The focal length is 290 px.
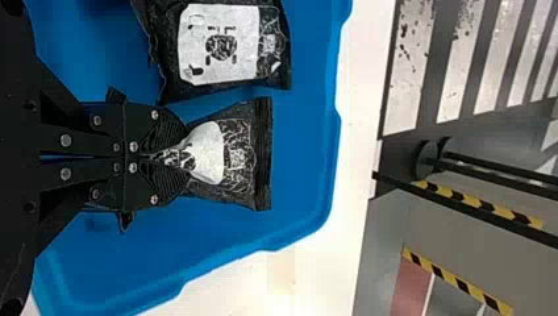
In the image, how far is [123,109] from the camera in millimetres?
139

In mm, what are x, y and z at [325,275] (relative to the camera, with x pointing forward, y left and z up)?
(471, -77, -198)

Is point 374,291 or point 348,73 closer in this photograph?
point 348,73

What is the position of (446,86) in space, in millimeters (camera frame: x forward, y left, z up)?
(2199, -1302, 551)

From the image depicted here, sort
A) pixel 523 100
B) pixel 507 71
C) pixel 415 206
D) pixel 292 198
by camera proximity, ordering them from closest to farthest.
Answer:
pixel 292 198 < pixel 415 206 < pixel 507 71 < pixel 523 100

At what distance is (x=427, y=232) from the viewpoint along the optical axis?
2306mm

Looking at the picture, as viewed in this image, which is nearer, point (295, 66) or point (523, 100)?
point (295, 66)

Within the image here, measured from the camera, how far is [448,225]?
85.36 inches

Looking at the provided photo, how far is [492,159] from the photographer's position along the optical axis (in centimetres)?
347.0

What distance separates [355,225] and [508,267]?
2085 mm

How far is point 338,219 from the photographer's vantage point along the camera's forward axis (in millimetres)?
449

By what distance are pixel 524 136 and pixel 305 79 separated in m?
5.23

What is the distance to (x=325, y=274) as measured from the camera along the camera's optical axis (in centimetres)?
47.0

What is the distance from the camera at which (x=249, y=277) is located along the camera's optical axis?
36.3 cm

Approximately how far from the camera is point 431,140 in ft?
7.34

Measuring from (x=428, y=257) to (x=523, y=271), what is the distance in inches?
24.30

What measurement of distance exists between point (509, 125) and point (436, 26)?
8.324 ft
